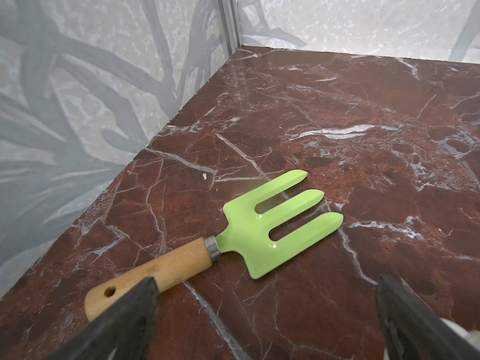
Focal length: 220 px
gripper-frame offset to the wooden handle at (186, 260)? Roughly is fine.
left 58 millimetres; down 41 millimetres; forward 49 millimetres

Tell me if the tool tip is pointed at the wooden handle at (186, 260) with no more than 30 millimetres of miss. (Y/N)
N

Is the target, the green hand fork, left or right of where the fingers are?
left

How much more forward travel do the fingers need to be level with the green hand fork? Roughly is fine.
around 72 millimetres

